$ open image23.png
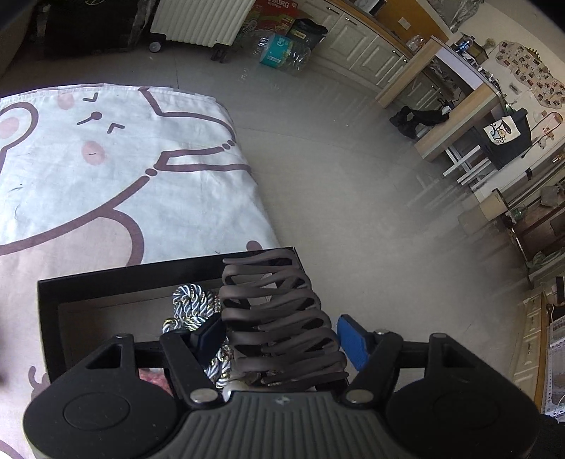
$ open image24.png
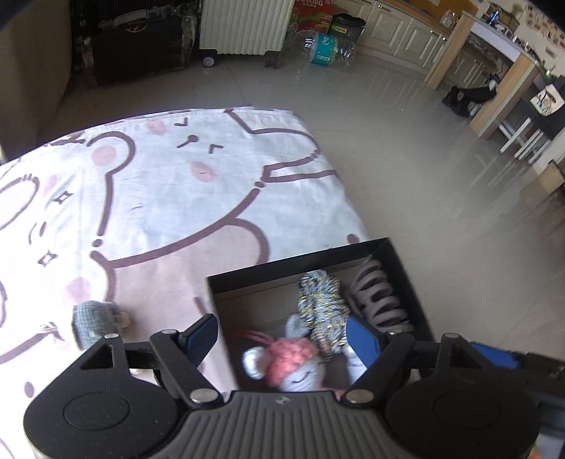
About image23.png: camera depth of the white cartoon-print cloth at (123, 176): 24.2 cm
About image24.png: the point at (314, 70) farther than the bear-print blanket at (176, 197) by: 66.9 cm
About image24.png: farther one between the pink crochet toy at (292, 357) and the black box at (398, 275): The black box
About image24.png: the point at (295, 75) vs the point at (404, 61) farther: The point at (404, 61)
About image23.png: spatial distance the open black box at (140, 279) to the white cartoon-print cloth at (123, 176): 15.1 cm
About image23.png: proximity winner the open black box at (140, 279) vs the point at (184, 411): The point at (184, 411)
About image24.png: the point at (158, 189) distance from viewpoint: 31.8 cm
